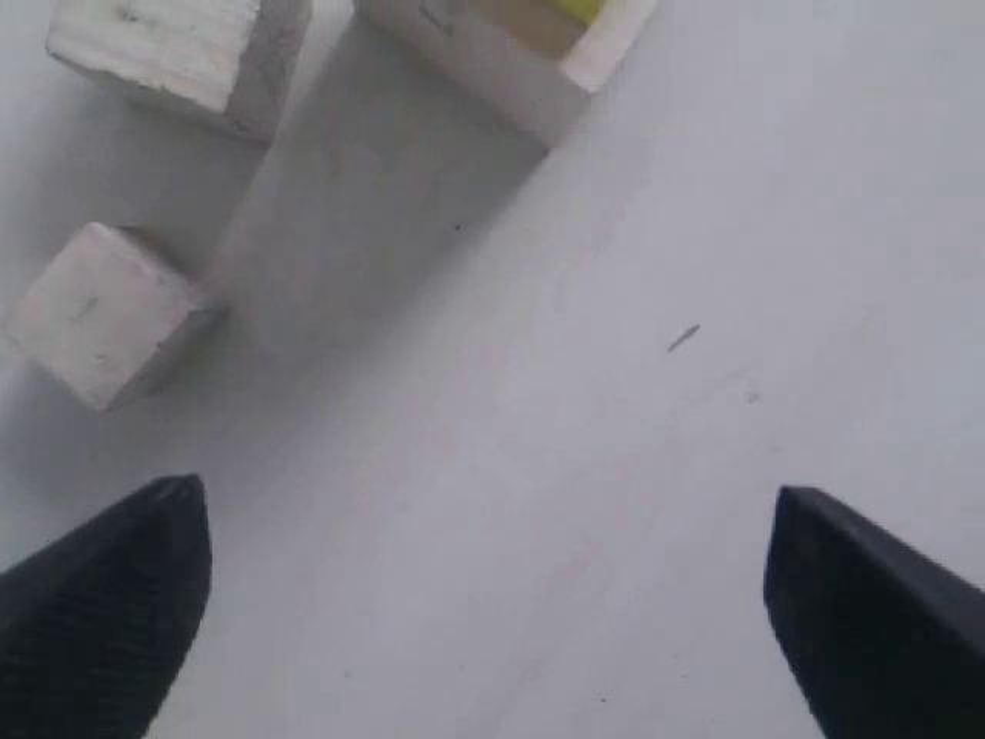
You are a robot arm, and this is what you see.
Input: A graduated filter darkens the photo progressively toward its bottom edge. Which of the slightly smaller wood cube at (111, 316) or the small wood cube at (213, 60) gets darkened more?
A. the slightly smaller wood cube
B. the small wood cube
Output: A
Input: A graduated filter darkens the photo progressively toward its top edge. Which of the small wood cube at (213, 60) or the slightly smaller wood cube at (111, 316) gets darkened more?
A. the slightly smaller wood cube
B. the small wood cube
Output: B
